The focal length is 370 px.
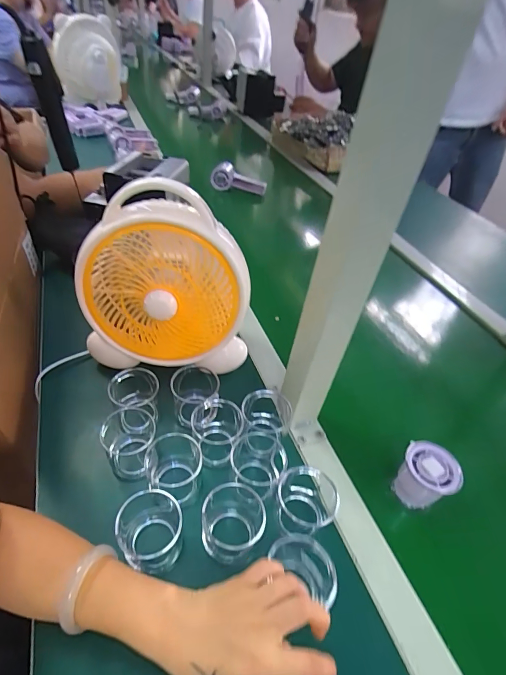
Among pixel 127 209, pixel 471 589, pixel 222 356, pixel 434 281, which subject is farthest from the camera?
pixel 471 589

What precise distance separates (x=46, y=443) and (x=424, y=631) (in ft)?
1.482

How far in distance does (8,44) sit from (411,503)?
87.12 inches

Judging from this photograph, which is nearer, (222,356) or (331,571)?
(331,571)

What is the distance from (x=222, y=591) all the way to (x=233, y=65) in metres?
2.783

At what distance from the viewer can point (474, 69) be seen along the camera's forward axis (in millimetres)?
1178

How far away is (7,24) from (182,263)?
1702 millimetres

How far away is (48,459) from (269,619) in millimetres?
314

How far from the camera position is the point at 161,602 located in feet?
0.936

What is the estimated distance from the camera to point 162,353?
0.504 metres

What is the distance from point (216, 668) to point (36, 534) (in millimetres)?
185

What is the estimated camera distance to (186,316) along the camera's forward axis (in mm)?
466

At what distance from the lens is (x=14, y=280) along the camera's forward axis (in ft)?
1.682

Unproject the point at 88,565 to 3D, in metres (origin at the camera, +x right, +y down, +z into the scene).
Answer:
(-0.140, 0.192, 0.300)

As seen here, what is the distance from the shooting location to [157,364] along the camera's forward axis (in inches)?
20.09

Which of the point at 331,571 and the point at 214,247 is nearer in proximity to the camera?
the point at 331,571

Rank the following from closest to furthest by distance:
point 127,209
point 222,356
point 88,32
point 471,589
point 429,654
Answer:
1. point 429,654
2. point 127,209
3. point 222,356
4. point 471,589
5. point 88,32

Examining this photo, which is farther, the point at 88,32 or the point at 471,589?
the point at 88,32

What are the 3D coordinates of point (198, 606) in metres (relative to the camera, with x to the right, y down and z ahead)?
(-0.045, 0.211, 0.284)

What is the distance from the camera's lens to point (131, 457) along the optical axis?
42.2 centimetres

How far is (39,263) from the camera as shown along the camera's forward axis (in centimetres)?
68.1

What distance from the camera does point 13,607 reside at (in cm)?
29.3

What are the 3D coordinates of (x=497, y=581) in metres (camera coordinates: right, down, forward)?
(0.489, 0.495, 0.780)
